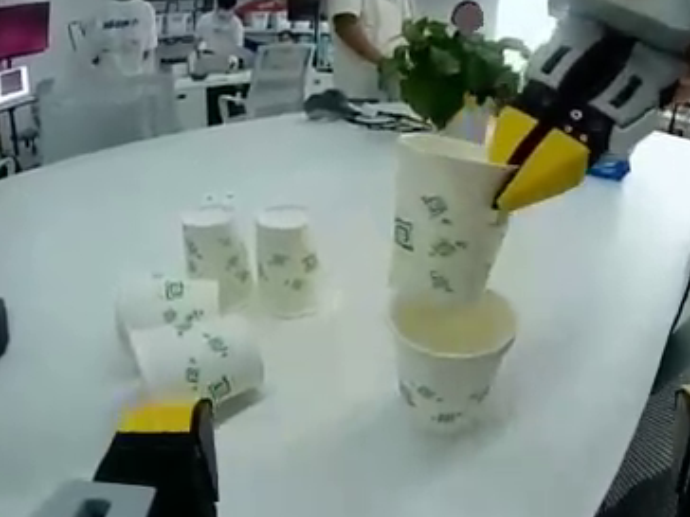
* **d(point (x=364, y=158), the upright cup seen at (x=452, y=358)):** 0.679 m
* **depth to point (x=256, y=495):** 0.211 m
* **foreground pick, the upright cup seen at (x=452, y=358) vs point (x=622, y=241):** the upright cup seen at (x=452, y=358)
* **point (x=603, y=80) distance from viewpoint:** 0.166 m
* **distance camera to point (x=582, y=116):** 0.156 m
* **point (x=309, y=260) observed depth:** 0.351 m
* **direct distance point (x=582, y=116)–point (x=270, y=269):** 0.271 m
